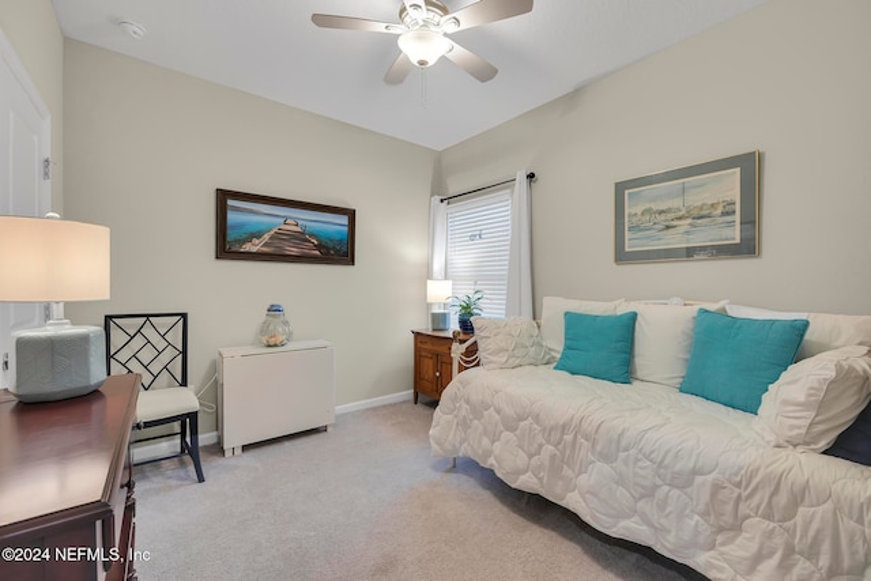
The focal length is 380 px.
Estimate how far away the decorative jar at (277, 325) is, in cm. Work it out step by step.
Endpoints: (275, 303), (275, 347)
True span: about 34.6 cm
Span in the image = 347 - 303 = 44 px
Depth = focal length * true span / span in the image = 380 * 34.6 / 44 = 298.8 cm
